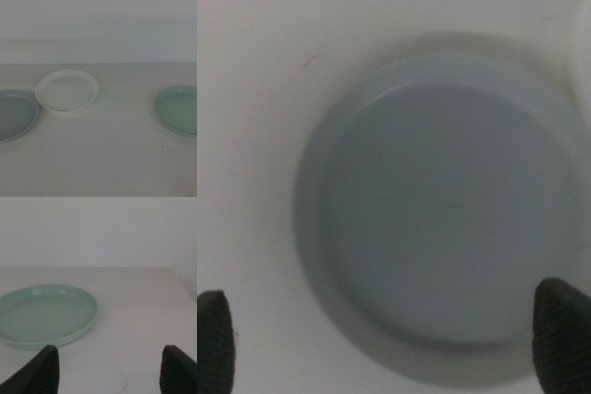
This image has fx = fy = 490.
(1) Need the left-right offset of the grey bowl at 457,214 wrt the fingertips. Measure in centimetres.
Solution: right by 4.8 cm
